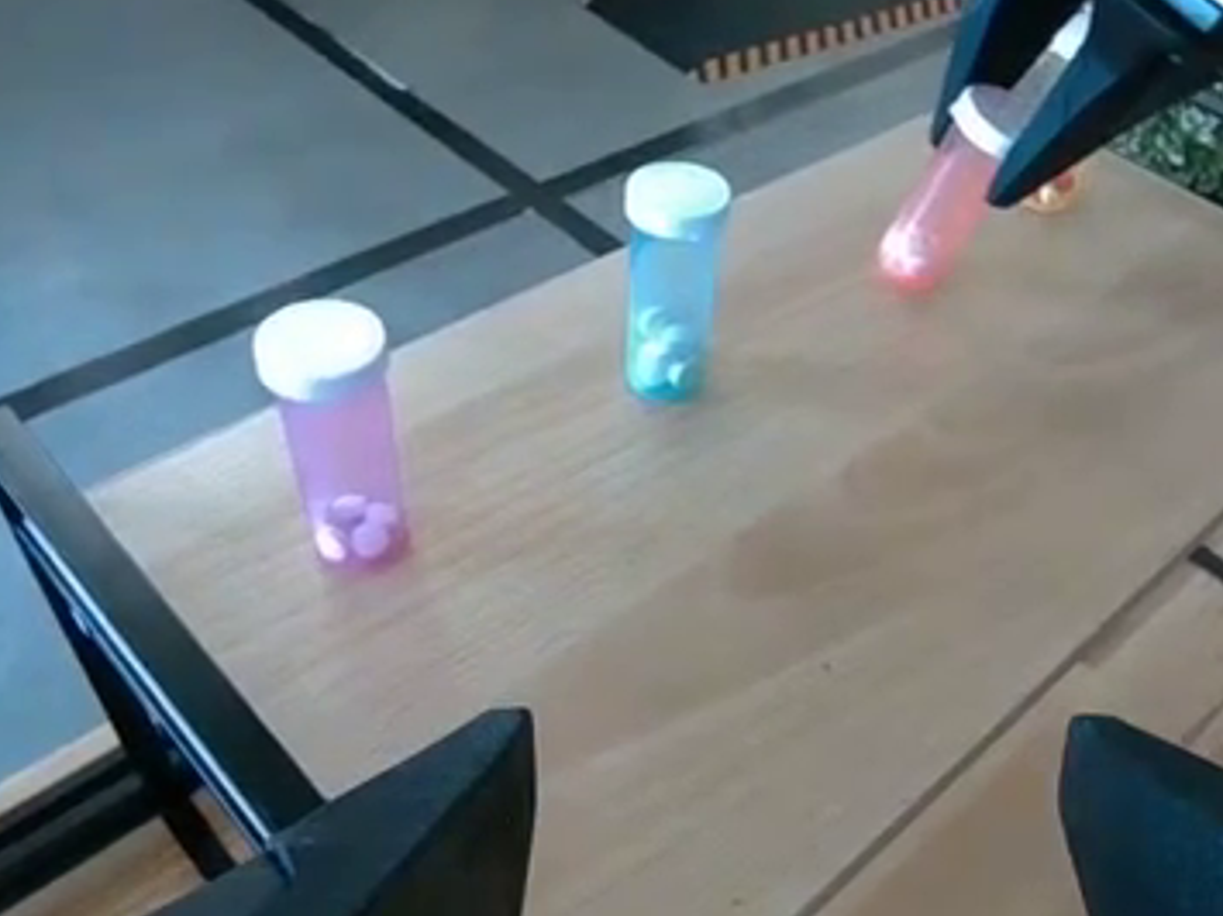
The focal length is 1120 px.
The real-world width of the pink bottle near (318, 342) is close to 0.022 metres.
